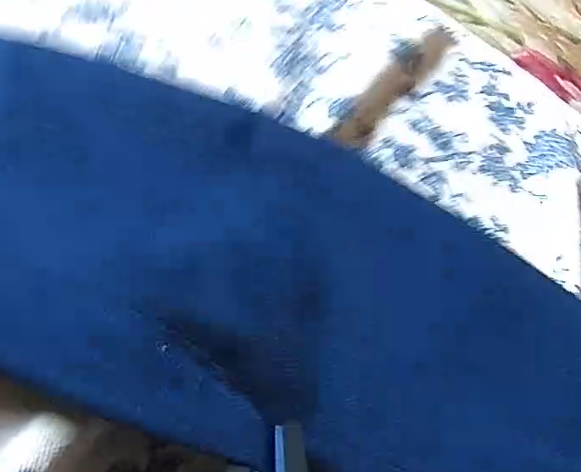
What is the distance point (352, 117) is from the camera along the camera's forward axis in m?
0.19

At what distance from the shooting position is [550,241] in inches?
7.18

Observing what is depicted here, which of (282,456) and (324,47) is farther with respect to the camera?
(324,47)

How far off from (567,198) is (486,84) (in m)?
0.09

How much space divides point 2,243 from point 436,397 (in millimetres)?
108

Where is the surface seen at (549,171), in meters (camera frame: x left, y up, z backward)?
(-0.117, 0.032, -0.215)

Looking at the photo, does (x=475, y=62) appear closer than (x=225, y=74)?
No

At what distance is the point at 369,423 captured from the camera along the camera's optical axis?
11.4 cm

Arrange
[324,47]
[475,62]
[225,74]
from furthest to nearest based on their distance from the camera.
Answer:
[475,62] → [324,47] → [225,74]

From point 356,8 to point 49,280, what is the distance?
220 millimetres

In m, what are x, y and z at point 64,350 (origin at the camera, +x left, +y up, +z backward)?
(0.044, -0.022, -0.093)

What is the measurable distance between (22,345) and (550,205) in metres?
0.20

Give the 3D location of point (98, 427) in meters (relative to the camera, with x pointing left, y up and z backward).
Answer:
(0.038, -0.037, -0.092)

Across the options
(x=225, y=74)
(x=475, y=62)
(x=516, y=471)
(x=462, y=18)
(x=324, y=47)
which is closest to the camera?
(x=516, y=471)

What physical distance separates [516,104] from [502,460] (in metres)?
0.20

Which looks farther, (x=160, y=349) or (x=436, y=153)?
(x=436, y=153)

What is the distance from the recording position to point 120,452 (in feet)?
0.31

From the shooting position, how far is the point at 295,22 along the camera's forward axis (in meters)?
0.22

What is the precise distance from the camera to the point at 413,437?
0.377 ft

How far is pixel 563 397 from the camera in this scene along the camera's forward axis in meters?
0.13

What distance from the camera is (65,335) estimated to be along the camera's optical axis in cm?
9.5

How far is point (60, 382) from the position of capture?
90 millimetres
